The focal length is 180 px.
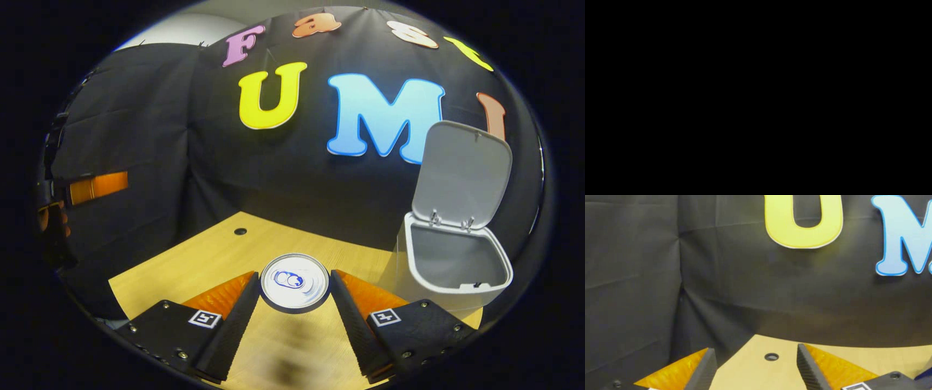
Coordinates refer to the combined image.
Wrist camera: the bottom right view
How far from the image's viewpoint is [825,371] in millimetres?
104

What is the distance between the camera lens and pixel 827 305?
70.6cm

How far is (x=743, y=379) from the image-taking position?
0.604 meters

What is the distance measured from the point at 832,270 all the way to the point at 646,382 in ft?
2.274

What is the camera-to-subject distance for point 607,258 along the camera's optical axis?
549 millimetres

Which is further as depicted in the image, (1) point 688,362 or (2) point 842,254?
(2) point 842,254

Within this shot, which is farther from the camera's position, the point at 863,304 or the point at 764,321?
the point at 764,321

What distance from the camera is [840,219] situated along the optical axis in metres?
0.577

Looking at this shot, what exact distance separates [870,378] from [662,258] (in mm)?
984

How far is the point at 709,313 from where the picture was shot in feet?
3.157

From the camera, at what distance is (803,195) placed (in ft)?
2.029

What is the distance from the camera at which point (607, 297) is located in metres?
0.565

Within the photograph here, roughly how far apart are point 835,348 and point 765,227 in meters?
0.703

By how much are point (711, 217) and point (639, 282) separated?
517mm

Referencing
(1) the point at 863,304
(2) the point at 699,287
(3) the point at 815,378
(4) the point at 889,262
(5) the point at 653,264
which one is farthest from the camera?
(2) the point at 699,287

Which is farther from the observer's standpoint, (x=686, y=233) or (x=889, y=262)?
(x=686, y=233)

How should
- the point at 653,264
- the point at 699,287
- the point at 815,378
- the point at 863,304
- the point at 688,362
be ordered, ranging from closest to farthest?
the point at 815,378 → the point at 688,362 → the point at 863,304 → the point at 653,264 → the point at 699,287

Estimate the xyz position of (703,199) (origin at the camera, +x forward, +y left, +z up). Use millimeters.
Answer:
(788, 293, 551)

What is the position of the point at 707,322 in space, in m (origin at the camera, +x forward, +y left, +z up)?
(0.991, 0.287, -0.203)

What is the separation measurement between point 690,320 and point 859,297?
2.995 ft

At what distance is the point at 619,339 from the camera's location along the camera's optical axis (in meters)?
0.620

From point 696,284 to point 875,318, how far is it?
90.8cm

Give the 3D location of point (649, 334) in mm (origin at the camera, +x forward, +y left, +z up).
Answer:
(787, 555, -268)
